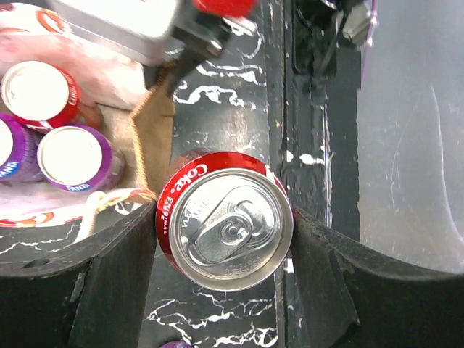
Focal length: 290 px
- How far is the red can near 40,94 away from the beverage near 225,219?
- ~23.2 centimetres.
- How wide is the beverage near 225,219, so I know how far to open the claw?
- ~6.0 centimetres.
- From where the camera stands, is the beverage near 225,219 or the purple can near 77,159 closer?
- The beverage.
